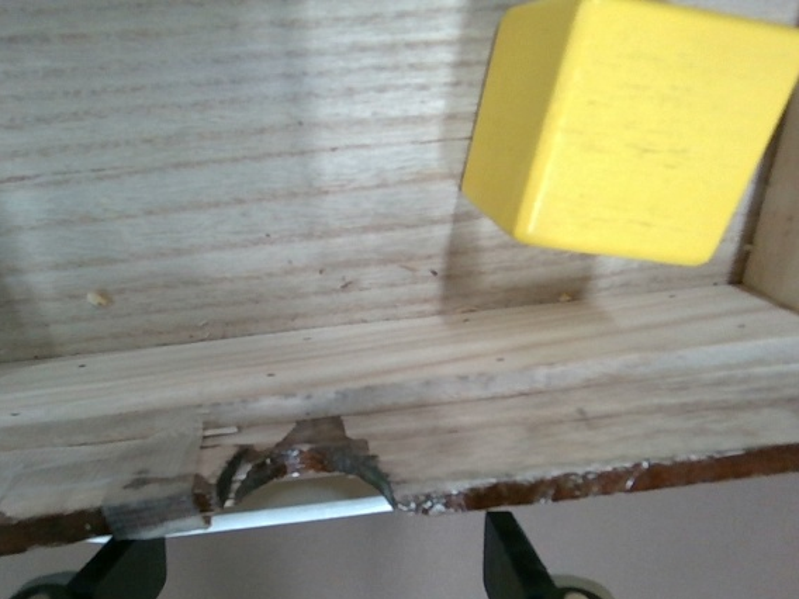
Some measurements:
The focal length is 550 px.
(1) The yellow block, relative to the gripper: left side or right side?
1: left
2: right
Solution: 2: right
